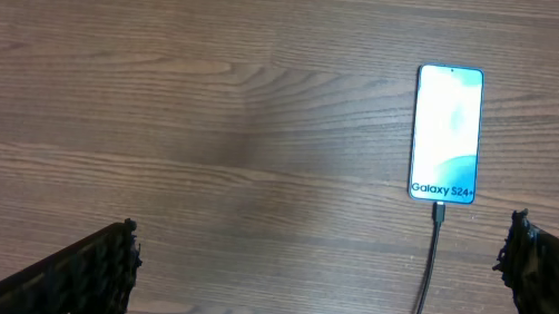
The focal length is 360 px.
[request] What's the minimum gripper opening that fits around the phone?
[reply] roughly 3.0in
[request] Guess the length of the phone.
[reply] roughly 6.1in
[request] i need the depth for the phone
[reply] roughly 16.6in
